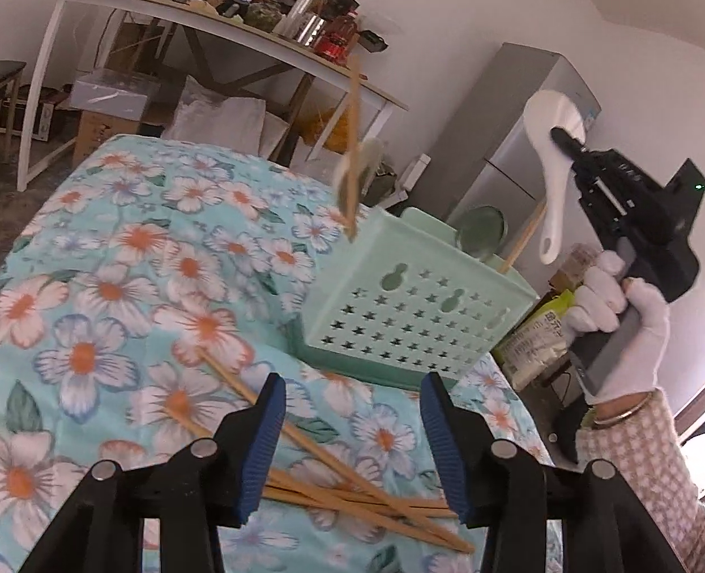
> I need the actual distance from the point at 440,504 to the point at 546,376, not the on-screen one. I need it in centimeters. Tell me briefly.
The point at 440,504 and the point at 546,376 are 187.0 cm apart.
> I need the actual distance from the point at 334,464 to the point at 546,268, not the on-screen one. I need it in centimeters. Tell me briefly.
The point at 334,464 and the point at 546,268 are 224.4 cm apart.
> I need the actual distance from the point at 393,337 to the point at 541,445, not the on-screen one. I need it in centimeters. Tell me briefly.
The point at 393,337 and the point at 541,445 are 27.9 cm apart.
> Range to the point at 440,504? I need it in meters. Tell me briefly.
The point at 440,504 has a depth from the camera of 0.221 m.
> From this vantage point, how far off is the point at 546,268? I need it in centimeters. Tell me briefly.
The z-distance from the camera to the point at 546,268 is 203.0 cm.
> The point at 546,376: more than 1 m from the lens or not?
yes
